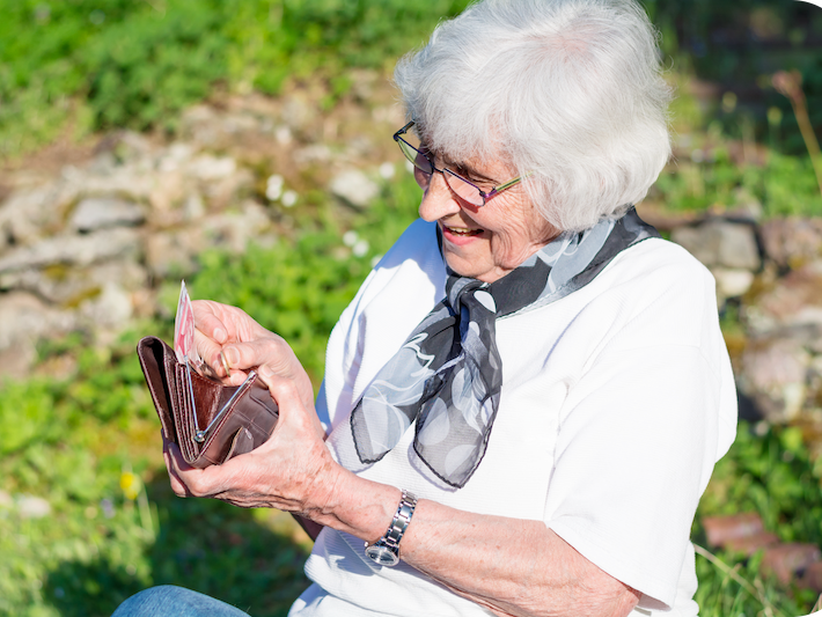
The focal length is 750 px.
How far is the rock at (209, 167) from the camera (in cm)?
513.7
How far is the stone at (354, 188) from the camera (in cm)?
482.4
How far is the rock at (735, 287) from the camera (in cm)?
426.2
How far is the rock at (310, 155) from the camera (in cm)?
525.4
